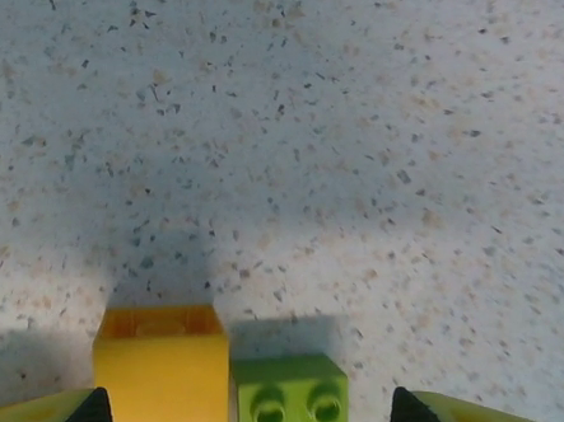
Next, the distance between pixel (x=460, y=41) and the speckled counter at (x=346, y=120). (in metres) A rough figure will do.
Straight line: 0.05 meters.
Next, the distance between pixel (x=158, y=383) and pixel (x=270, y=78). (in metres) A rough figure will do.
Straight line: 0.09 meters.
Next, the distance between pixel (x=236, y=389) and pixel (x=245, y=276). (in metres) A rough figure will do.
Straight line: 0.03 meters.
